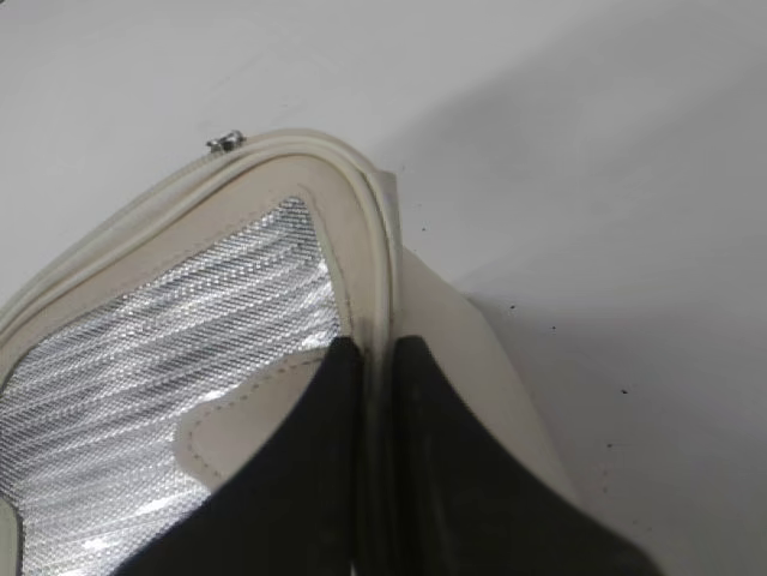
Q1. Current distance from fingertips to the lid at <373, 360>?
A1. About 1.2 centimetres from the lid at <373, 360>.

